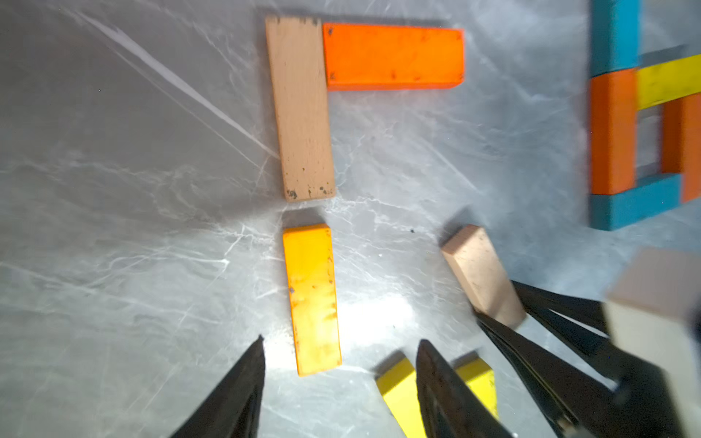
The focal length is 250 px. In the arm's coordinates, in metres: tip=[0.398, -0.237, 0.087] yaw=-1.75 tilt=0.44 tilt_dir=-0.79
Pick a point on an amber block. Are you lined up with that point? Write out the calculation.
Amber block: at (311, 300)
Going straight down, the gripper lands at: (319, 294)
Gap right in the image: about -0.006 m
Gap up in the image: about -0.003 m
Image right, in the arm's axes = (cos(yaw), sin(yaw)) = (cos(-1.75), sin(-1.75)) = (-0.178, -0.984)
Image up, in the arm's axes = (-sin(yaw), cos(yaw)) = (0.984, -0.178)
Move = gap right * image right + gap up * image up = -0.006 * (-0.178, -0.984) + (-0.003) * (0.984, -0.178) = (-0.002, 0.006) m
New position = tip + move = (0.398, -0.237) + (-0.002, 0.006) = (0.396, -0.231) m
Length of the move = sqrt((-0.002)^2 + 0.006^2) = 0.006 m
Lined up (within 0.02 m)? 0.006 < 0.02, so yes
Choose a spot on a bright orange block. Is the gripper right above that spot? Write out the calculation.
Bright orange block: at (393, 57)
Going straight down, the gripper lands at: (319, 294)
Gap right in the image: about 0.045 m
Gap up in the image: about 0.130 m
Image right, in the arm's axes = (cos(yaw), sin(yaw)) = (cos(-1.75), sin(-1.75)) = (-0.178, -0.984)
Image up, in the arm's axes = (-sin(yaw), cos(yaw)) = (0.984, -0.178)
Move = gap right * image right + gap up * image up = 0.045 * (-0.178, -0.984) + 0.130 * (0.984, -0.178) = (0.120, -0.067) m
New position = tip + move = (0.398, -0.237) + (0.120, -0.067) = (0.518, -0.304) m
Length of the move = sqrt(0.120^2 + (-0.067)^2) = 0.137 m
Lined up (within 0.02 m)? 0.137 >= 0.02, so no
